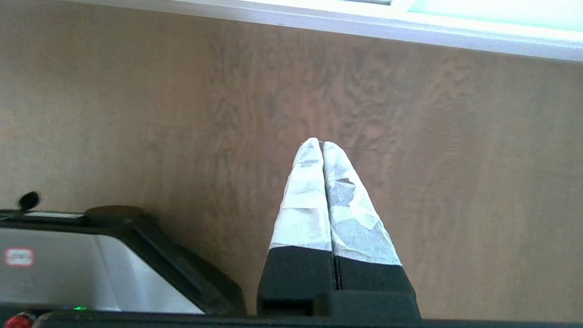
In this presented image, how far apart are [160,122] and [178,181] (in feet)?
0.40

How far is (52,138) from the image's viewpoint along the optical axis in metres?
0.58

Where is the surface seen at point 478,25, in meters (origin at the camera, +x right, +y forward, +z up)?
(0.303, 0.479, 0.229)

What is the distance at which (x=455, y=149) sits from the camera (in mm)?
580

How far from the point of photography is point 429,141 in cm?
57.9

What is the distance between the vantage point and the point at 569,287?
23.75 inches

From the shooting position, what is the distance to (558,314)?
1.993 feet

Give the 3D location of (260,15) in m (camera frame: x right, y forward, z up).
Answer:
(-0.061, 0.539, 0.274)

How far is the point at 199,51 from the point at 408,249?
1.879ft

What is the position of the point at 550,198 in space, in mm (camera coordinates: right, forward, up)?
(519, 588, -69)

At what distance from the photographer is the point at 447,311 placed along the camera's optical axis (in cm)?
60.7

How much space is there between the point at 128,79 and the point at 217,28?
7.94 inches

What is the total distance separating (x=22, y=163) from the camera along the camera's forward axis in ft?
1.93

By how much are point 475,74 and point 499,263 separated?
1.268 ft

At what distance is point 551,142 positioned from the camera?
1.896 ft

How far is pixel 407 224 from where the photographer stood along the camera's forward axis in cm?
59.4

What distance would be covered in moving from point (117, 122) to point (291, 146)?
1.144ft

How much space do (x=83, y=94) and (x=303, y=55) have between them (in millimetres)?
440
